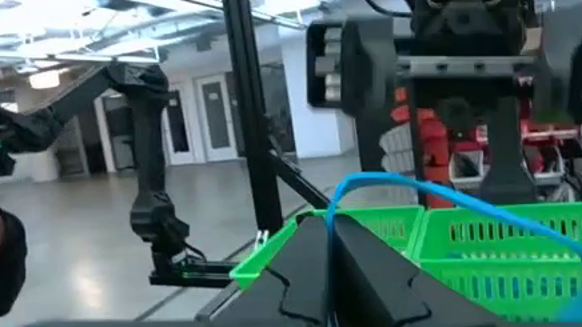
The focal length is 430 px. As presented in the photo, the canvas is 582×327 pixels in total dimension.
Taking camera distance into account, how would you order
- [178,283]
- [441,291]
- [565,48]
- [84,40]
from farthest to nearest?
1. [84,40]
2. [178,283]
3. [565,48]
4. [441,291]

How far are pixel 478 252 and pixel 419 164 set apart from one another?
221.6 cm

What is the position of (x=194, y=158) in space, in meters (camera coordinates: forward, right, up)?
(5.348, -1.209, 0.066)

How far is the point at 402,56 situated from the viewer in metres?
0.265

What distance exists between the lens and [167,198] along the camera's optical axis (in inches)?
32.08

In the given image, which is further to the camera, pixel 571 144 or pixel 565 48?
pixel 571 144

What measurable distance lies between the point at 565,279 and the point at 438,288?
211 millimetres

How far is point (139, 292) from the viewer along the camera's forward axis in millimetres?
2839

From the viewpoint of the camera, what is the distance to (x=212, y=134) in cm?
526.1

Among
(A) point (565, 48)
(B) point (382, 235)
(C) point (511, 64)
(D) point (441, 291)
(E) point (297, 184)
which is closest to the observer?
(D) point (441, 291)

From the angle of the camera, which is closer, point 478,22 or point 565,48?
point 565,48

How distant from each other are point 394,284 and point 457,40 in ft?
0.731

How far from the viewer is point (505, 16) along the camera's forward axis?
0.254 m

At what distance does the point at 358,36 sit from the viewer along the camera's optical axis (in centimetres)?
24.1

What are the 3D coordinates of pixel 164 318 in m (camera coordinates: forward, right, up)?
(2.454, -0.724, -0.889)

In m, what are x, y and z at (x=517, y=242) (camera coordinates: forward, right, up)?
(0.329, 0.172, -0.060)

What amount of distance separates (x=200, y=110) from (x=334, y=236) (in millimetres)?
5313

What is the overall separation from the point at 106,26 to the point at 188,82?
110.6 centimetres

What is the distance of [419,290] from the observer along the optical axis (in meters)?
0.067

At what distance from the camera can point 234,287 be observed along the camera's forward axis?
313 mm

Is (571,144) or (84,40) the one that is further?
(84,40)

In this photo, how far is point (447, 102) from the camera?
269 millimetres
